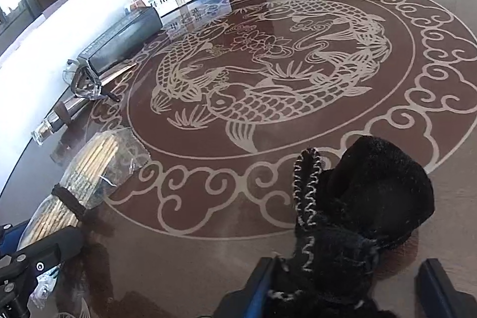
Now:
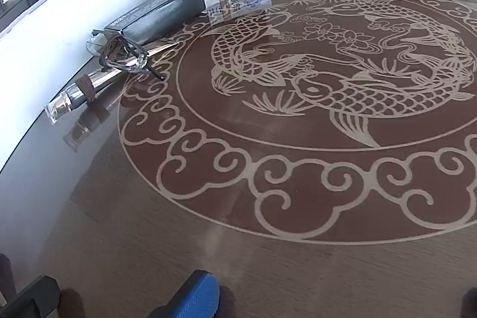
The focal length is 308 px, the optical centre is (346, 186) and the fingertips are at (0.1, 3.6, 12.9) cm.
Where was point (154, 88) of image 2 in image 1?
[111, 109]
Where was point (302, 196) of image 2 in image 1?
[189, 199]
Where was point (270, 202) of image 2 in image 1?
[168, 205]
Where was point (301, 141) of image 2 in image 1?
[199, 151]
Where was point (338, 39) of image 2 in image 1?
[258, 47]
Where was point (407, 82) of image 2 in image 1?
[305, 83]
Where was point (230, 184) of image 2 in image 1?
[146, 191]
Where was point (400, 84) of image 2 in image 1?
[296, 87]
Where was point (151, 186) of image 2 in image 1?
[100, 196]
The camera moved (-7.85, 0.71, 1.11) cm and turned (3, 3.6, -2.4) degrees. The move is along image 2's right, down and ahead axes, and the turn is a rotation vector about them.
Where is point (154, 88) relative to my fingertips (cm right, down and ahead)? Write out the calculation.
Match in image 1: (111, 109)
Lens distortion: too large to triangulate
Estimated depth: about 19.6 cm
Right of the camera: about -14.9 cm
Down from the camera: about -7.6 cm
Offset = (right, down, depth) - fingertips = (-14.9, -7.6, 19.6) - (0.1, 3.6, 12.9) = (-15.0, -11.2, 6.7) cm
Is that point where the fingertips would close? no
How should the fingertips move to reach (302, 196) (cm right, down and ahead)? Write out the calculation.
Match in image 1: (189, 199)
Lens distortion: too large to triangulate
Estimated depth: about 14.1 cm
Right of the camera = (x - centre x) * depth / focal length = (302 - 346) * 14.1 / 308 = -2.0 cm
Down from the camera = (y - centre y) * depth / focal length = (196 - 186) * 14.1 / 308 = 0.5 cm
Offset = (right, down, depth) - fingertips = (-2.0, 0.5, 14.1) - (0.1, 3.6, 12.9) = (-2.1, -3.1, 1.2) cm
Is that point where the fingertips would close? no
